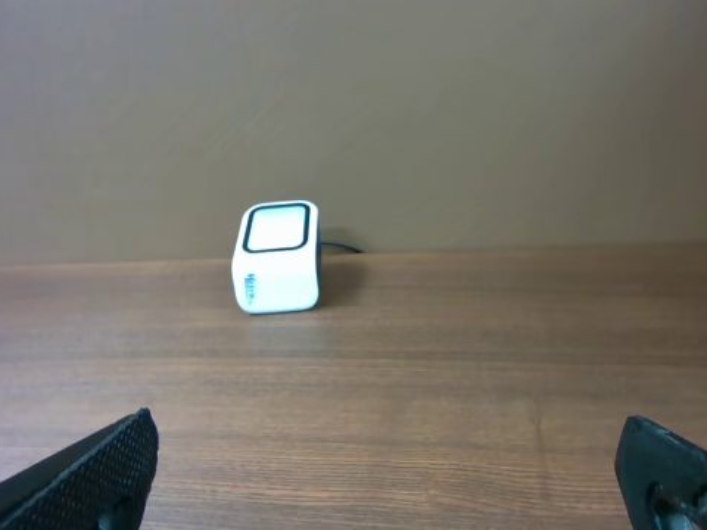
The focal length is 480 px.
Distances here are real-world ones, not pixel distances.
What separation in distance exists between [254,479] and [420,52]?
1.492ft

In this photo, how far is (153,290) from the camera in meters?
0.610

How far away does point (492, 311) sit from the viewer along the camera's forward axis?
0.481 metres

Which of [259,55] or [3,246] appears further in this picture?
[3,246]

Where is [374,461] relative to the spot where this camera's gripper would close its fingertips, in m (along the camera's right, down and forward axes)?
(0.008, 0.100, 0.232)

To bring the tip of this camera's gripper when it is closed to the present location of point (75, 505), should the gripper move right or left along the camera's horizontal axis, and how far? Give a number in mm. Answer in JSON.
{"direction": "left", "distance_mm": 48}

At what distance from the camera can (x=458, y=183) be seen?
58.6 cm

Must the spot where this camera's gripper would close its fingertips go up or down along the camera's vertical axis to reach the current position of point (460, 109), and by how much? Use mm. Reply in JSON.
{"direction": "up", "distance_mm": 215}

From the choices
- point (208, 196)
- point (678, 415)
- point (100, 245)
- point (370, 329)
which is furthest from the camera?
point (100, 245)

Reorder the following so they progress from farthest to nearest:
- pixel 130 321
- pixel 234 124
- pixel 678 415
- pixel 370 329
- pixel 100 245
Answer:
pixel 100 245, pixel 234 124, pixel 130 321, pixel 370 329, pixel 678 415

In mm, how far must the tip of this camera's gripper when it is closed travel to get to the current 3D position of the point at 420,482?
240

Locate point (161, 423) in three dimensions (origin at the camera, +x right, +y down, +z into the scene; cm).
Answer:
(-15.1, 12.5, 38.8)

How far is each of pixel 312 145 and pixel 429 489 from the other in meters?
0.424

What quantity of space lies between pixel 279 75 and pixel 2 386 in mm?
422

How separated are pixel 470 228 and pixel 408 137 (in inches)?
5.56

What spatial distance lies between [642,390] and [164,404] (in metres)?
0.387

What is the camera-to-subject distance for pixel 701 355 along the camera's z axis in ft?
1.253

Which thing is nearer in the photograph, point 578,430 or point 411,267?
point 578,430

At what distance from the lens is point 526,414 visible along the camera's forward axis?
349 millimetres

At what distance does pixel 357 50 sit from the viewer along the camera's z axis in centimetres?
53.8

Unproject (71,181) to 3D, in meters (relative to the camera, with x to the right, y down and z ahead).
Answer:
(-0.379, -0.113, 0.669)

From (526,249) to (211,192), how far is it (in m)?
0.420

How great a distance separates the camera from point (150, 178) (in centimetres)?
64.9

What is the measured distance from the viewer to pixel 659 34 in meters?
0.480

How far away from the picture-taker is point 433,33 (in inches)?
20.33

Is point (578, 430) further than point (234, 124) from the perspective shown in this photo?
No

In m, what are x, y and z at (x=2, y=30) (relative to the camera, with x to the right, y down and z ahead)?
(-0.416, -0.279, 0.593)
